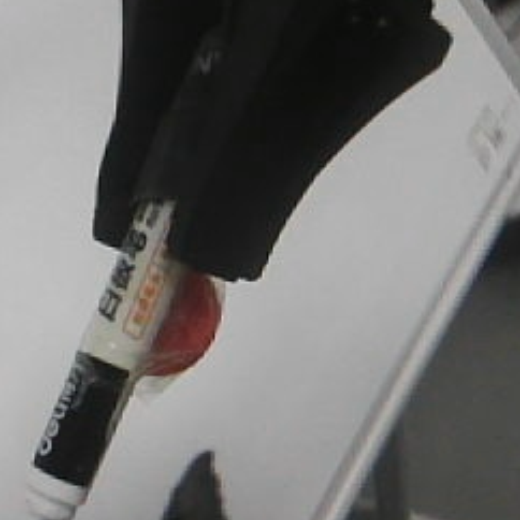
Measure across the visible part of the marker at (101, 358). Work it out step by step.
Actual span ~ 1.5 cm
Opposite edges: (79, 349), (140, 375)
Apparent span = sqrt((140 - 79)**2 + (375 - 349)**2) = 66 px
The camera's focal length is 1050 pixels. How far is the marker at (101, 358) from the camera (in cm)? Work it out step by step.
Distance from the camera = focal length * actual span / apparent span = 1050 * 1.5 / 66 = 23.9 cm
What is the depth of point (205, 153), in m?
0.221
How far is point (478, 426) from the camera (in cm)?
154.6
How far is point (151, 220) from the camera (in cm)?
23.0
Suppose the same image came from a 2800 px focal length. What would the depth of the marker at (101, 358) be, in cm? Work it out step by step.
Distance from the camera = focal length * actual span / apparent span = 2800 * 1.5 / 66 = 63.6 cm
